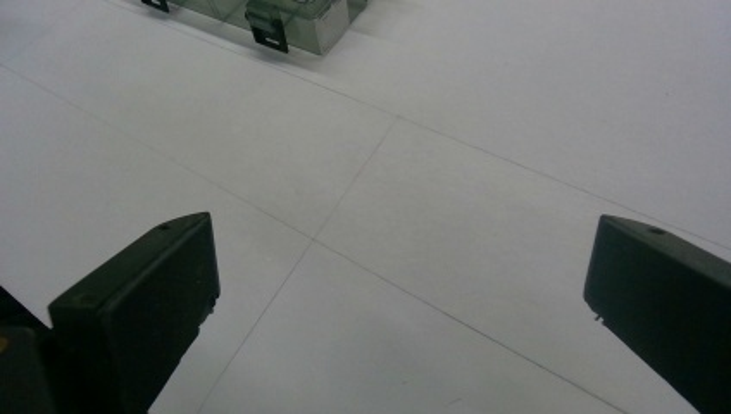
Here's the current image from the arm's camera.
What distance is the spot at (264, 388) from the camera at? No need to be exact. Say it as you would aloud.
Seventeen centimetres.
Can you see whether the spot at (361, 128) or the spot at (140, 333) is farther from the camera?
The spot at (361, 128).
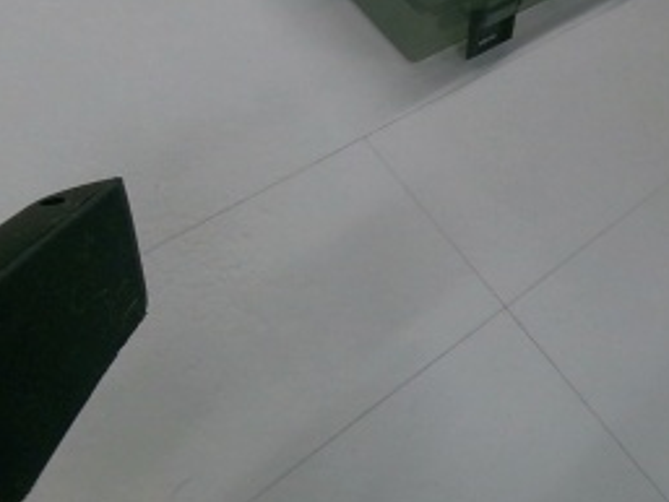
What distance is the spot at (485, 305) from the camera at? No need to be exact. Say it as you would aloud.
Twenty-one centimetres.
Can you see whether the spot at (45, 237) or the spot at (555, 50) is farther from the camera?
The spot at (555, 50).
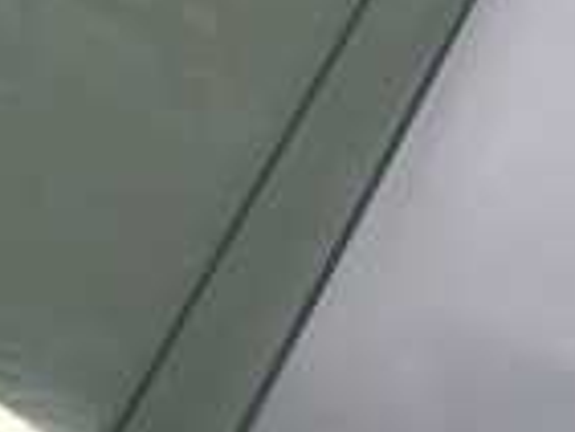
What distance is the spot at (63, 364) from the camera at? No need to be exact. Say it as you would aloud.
Twelve centimetres.
